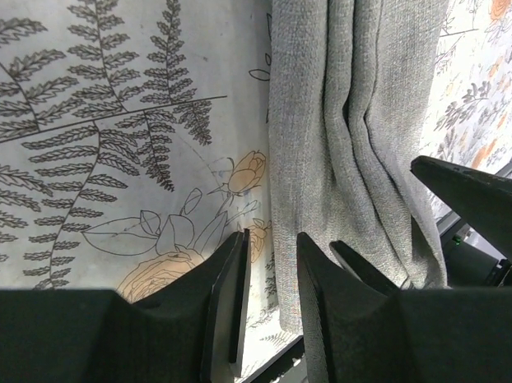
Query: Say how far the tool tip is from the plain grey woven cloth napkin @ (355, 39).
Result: 3.2 in.
